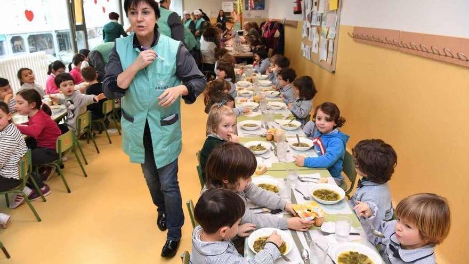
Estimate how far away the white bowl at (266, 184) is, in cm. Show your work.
Opposite edges: (253, 178), (279, 188)
Physical size ≈ 18.7 cm
Size in the image = √((279 − 253)² + (188 − 178)²) = 28 px
Focal length ≈ 330 px
Depth = focal length × physical size ÷ size in the image = 330 × 18.7 ÷ 28 = 220.4 cm
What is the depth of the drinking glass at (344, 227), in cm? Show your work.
Opposite edges: (343, 215), (342, 241)
Physical size ≈ 12.7 cm
Size in the image = √((343 − 342)² + (241 − 215)²) = 26 px
Depth = focal length × physical size ÷ size in the image = 330 × 12.7 ÷ 26 = 161.2 cm
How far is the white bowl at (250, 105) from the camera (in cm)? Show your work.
Opposite edges: (241, 103), (258, 107)
Physical size ≈ 21.3 cm
Size in the image = √((258 − 241)² + (107 − 103)²) = 17 px
Depth = focal length × physical size ÷ size in the image = 330 × 21.3 ÷ 17 = 413.5 cm
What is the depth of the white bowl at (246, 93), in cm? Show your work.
Opposite edges: (237, 93), (254, 93)
Physical size ≈ 24.0 cm
Size in the image = 254 − 237 = 17 px
Depth = focal length × physical size ÷ size in the image = 330 × 24.0 ÷ 17 = 465.9 cm
